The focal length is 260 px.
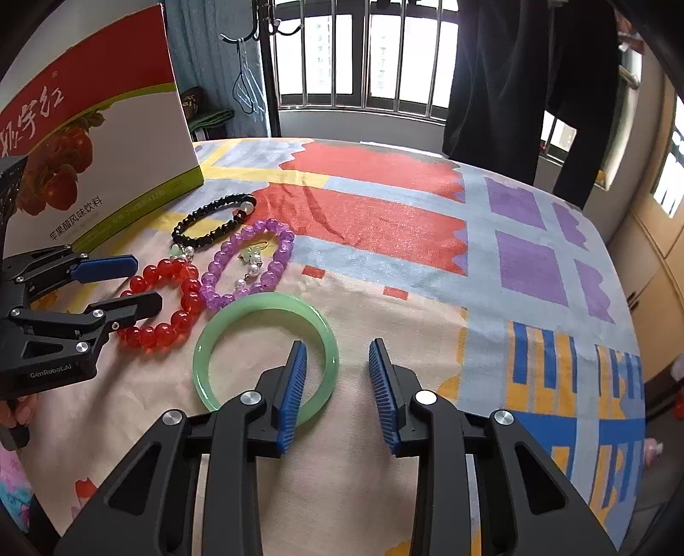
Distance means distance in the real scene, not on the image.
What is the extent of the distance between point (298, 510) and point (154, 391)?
99 mm

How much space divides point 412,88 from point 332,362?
3.441 feet

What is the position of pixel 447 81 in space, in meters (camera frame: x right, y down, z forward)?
(0.406, -0.752, 0.676)

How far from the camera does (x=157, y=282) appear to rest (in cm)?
16.1

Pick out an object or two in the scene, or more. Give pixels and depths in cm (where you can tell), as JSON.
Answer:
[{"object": "red bracelet", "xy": [171, 299]}, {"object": "cloth-covered table", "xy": [427, 239], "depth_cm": 17.7}]

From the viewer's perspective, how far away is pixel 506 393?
0.11 metres

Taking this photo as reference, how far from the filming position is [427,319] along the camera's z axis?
0.14m

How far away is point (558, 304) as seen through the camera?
13.9cm

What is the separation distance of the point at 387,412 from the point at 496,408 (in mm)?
72

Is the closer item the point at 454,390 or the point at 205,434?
the point at 205,434

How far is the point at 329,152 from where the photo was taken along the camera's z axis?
0.874 ft

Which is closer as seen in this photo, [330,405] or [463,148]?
[330,405]

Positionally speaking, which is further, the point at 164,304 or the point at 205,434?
the point at 164,304

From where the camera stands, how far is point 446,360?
124 mm

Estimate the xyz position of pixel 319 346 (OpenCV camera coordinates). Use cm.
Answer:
(-0.9, 3.0, 13.2)

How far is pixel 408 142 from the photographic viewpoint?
86.7 centimetres

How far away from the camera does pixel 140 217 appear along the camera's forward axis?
0.22 meters

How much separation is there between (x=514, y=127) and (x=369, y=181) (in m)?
0.40
